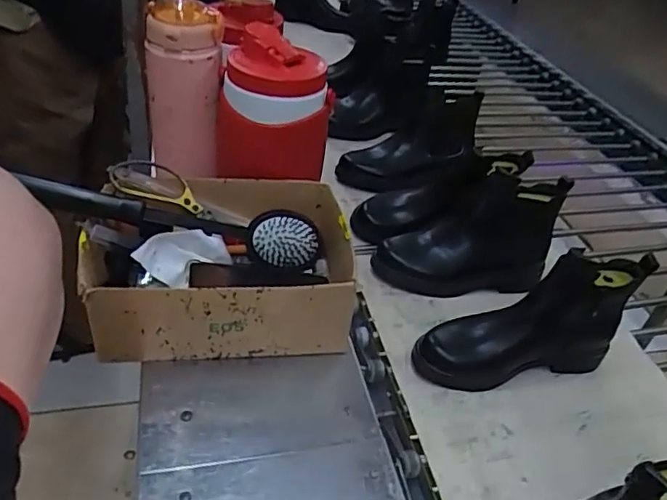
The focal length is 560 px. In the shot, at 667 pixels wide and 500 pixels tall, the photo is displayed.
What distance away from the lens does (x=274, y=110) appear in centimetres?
67.3

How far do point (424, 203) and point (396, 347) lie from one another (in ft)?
0.828

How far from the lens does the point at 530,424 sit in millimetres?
612

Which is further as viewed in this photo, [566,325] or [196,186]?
[196,186]

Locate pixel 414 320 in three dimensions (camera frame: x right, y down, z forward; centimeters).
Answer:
(10.2, 9.0, 70.7)

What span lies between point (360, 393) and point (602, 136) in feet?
3.223

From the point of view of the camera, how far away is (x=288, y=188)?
697 millimetres

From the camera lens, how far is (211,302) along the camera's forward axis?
54.3 centimetres

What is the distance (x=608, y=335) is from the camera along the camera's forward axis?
654 mm

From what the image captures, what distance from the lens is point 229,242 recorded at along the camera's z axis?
68.7 centimetres

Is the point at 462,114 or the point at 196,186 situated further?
the point at 462,114

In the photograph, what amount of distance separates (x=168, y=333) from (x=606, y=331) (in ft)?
1.603

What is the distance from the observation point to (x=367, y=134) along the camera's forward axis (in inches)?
42.09

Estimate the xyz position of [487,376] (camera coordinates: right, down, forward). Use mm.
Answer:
(174, 144, 634)

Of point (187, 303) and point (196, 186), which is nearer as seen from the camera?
point (187, 303)

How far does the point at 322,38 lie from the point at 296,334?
1.279 metres

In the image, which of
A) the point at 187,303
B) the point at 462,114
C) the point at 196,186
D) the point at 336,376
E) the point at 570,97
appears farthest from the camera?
the point at 570,97

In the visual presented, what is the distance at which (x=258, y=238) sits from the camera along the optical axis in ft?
2.103

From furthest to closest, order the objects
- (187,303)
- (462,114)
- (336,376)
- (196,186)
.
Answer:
(462,114) → (196,186) → (336,376) → (187,303)

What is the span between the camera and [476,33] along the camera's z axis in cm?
176.5

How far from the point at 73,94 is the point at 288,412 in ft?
2.934

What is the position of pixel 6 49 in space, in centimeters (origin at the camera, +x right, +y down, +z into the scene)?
(-62.4, -38.2, 106.6)

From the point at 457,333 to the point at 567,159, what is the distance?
2.153ft
